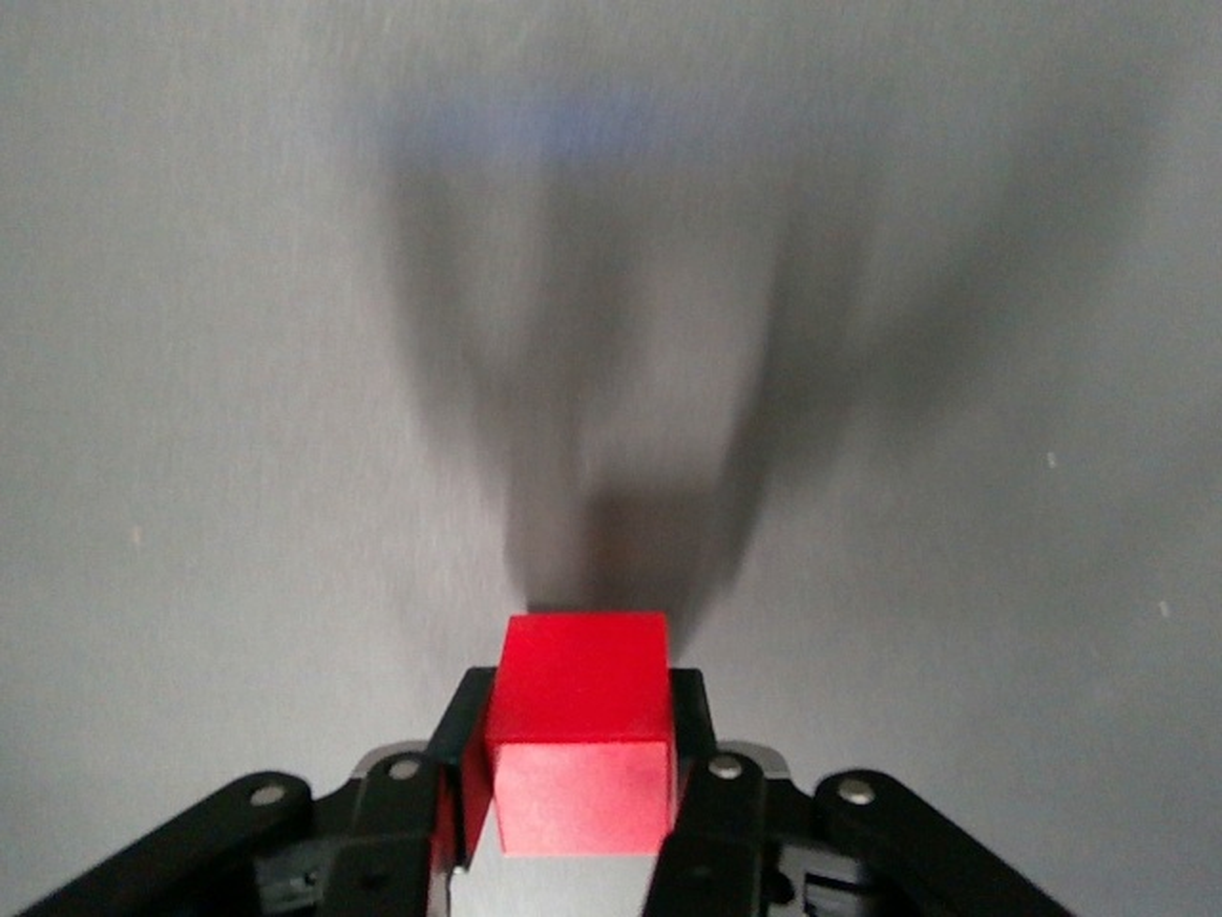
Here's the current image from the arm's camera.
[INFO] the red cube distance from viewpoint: 12.9 cm
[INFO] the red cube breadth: 3.3 cm
